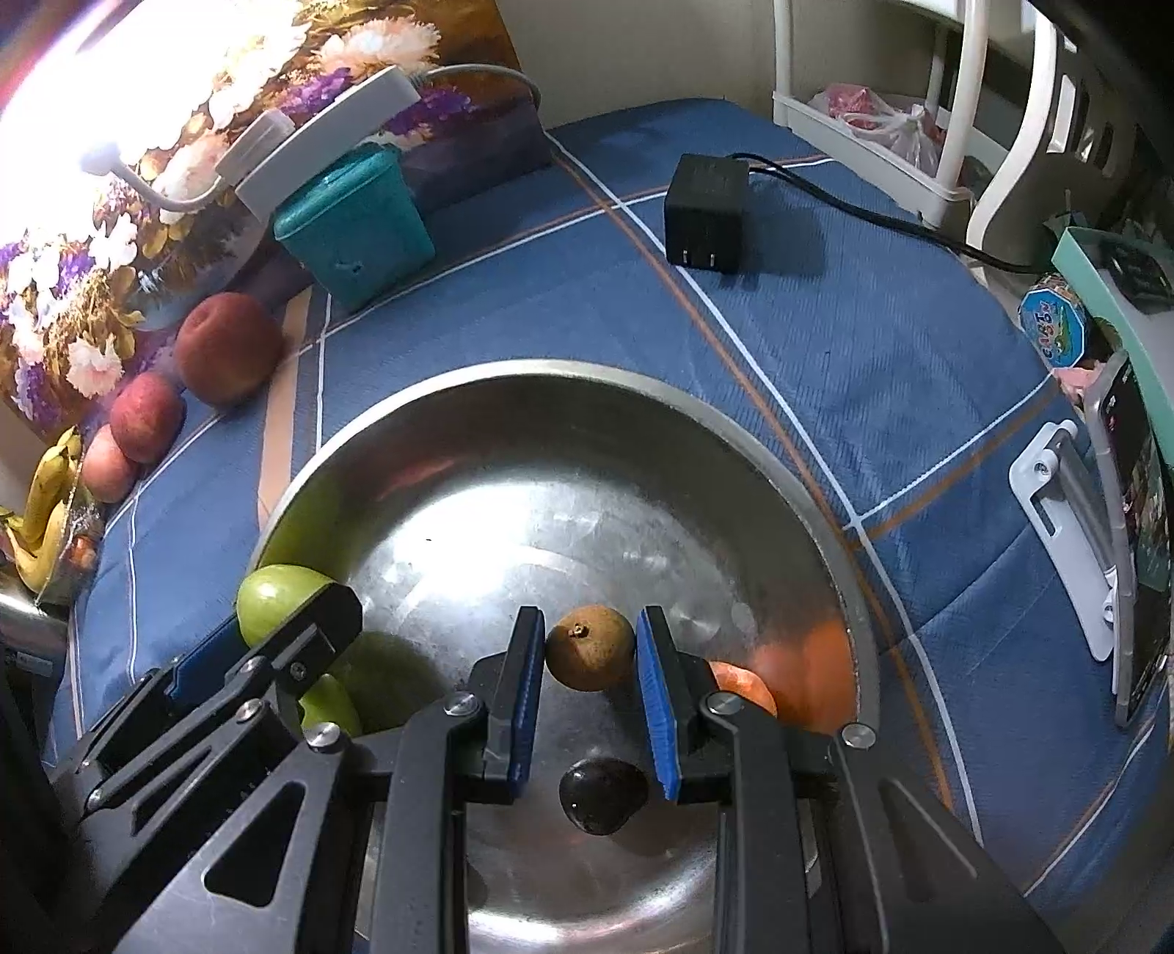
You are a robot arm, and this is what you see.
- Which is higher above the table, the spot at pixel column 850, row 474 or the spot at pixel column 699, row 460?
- the spot at pixel column 699, row 460
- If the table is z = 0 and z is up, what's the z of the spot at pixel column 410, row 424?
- about 2.3 cm
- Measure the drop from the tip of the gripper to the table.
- about 1.6 cm
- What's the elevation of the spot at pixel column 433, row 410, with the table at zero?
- about 2.5 cm
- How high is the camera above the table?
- about 14.8 cm
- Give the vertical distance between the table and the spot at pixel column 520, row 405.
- about 2.1 cm
